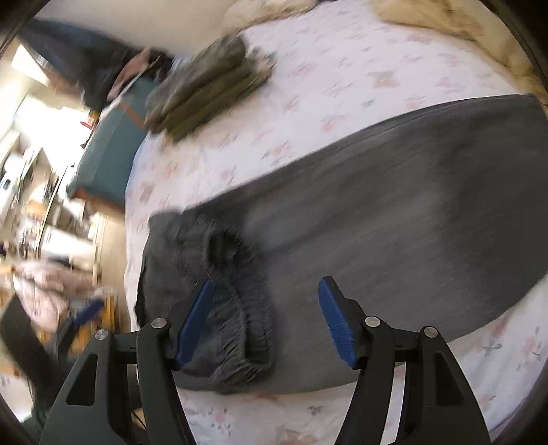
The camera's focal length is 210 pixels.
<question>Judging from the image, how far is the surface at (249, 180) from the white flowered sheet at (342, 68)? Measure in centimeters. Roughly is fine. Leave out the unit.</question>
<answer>28</answer>
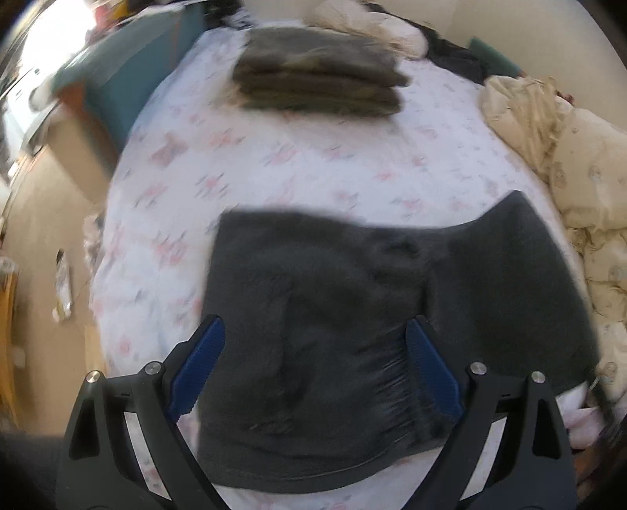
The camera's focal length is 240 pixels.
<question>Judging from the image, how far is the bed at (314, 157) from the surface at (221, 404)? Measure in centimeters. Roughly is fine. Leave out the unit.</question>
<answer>34</answer>
